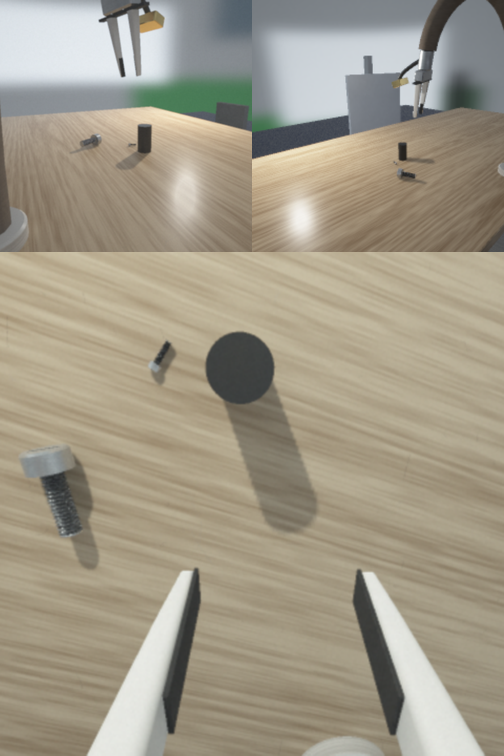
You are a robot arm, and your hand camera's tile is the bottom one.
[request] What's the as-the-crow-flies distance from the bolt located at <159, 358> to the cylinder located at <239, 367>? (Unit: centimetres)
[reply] approx. 7.8 cm
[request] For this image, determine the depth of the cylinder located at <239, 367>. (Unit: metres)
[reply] approx. 0.208 m
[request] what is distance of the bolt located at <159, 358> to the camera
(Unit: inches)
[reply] approx. 10.3 in
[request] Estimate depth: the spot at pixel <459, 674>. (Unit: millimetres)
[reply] approx. 358 mm
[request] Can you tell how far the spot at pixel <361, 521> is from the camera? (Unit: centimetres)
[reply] approx. 30.8 cm
